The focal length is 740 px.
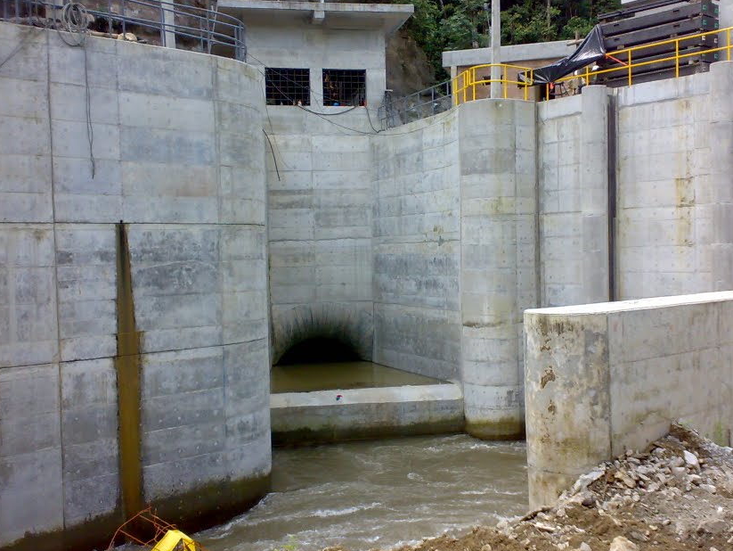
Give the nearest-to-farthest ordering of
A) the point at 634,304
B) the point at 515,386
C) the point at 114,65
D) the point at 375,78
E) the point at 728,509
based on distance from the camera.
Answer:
the point at 728,509 < the point at 634,304 < the point at 114,65 < the point at 515,386 < the point at 375,78

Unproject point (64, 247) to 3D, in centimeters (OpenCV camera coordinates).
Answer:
(-404, -37, 976)

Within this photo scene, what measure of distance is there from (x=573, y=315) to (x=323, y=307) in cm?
1276

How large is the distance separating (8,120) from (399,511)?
26.5 feet

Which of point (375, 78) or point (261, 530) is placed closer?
point (261, 530)

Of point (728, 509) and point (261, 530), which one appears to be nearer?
point (728, 509)

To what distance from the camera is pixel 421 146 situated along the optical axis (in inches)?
702

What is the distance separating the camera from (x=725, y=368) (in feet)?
29.1

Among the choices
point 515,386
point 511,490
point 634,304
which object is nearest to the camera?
point 634,304

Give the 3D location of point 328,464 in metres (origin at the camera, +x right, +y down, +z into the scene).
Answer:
(-0.75, 3.67, 14.30)

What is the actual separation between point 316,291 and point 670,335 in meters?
12.6

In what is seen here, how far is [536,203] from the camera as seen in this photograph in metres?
16.1

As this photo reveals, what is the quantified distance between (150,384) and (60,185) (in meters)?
3.01

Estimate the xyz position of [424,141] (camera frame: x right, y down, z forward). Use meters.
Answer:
(1.39, -3.22, 17.73)

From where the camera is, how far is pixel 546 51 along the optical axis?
24840mm

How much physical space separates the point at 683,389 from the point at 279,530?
605 centimetres

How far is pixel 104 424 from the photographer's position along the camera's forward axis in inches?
395

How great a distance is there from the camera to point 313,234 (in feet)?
65.0

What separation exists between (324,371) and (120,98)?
34.7 ft

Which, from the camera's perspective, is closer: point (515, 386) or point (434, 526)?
point (434, 526)

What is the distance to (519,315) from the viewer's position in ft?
52.6

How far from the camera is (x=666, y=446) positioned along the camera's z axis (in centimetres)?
791

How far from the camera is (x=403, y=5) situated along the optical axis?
1993 cm
